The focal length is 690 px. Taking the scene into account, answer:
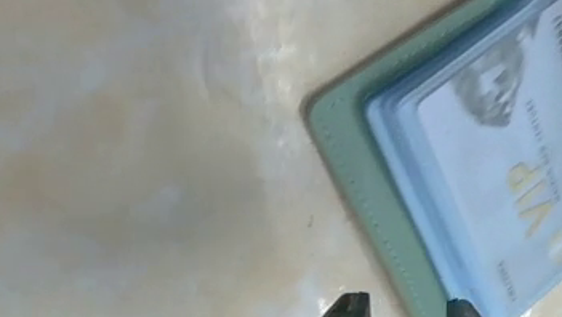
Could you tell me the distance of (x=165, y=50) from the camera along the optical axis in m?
0.154

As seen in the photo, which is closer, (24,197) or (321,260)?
(24,197)

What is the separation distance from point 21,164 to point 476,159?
0.110 meters

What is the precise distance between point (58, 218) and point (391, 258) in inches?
3.38

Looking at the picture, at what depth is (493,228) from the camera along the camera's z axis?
0.196m

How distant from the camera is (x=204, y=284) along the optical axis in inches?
6.93

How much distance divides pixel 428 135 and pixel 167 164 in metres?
0.064

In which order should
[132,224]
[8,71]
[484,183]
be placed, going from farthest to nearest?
[484,183], [132,224], [8,71]

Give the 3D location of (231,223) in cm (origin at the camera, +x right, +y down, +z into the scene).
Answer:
(-1.2, 1.6, 17.4)

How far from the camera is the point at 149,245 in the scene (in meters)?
0.167

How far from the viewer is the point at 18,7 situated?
0.141m

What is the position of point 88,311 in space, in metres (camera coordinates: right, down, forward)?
(-0.043, 0.036, 0.166)

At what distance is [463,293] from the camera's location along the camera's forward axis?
0.660 ft

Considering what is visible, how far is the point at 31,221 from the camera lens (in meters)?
0.154

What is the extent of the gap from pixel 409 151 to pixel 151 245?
6.7 centimetres

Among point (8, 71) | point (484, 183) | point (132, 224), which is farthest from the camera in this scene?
point (484, 183)

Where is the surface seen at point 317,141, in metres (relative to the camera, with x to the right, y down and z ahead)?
(0.010, -0.004, 0.175)

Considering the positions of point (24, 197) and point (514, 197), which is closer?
point (24, 197)

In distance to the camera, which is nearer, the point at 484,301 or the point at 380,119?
the point at 380,119

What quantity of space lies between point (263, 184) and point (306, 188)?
12 millimetres

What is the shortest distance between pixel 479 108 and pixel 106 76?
9.1 cm

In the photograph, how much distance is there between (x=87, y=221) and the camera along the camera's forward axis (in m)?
0.159

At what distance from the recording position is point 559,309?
24.3cm
